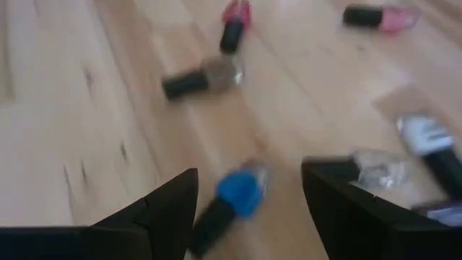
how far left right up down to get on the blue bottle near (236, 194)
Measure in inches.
Left: 0 in / down: 1 in
